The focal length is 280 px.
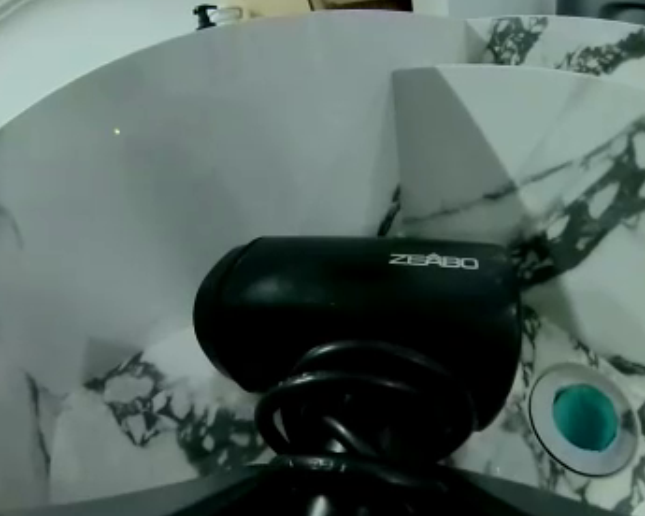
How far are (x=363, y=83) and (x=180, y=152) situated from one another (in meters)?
0.138

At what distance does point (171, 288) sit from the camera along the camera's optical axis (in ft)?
0.650

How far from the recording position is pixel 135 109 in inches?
5.68

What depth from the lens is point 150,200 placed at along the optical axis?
170mm

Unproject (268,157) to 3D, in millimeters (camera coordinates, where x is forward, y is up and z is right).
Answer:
(198, 70, -38)

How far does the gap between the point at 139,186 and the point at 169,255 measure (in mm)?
50

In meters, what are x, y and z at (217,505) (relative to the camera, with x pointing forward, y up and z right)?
(0.052, -0.060, -0.029)

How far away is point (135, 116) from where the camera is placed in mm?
146

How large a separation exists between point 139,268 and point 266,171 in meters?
0.108

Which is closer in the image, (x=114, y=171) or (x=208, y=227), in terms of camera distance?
(x=114, y=171)

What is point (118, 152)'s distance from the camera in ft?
0.488

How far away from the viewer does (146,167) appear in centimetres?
16.1

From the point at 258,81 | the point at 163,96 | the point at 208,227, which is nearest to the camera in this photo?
the point at 163,96

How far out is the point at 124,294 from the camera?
7.07 inches

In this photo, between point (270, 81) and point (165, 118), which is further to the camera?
point (270, 81)

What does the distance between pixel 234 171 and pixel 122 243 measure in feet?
0.282

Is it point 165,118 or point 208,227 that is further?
point 208,227

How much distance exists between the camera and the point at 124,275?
0.576 ft

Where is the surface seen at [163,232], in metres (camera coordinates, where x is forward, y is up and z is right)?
(0.182, 0.020, -0.105)

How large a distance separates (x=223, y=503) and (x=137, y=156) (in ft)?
0.588

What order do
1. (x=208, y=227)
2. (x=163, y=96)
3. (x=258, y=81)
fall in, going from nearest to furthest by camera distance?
(x=163, y=96), (x=258, y=81), (x=208, y=227)

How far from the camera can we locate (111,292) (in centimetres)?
17.4
